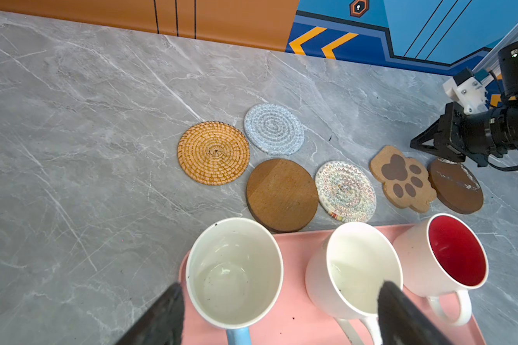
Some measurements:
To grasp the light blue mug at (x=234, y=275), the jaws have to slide left.
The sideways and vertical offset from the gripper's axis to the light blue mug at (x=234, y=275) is 55 mm to the left and 174 mm down.
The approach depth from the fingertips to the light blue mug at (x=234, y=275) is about 152 mm.
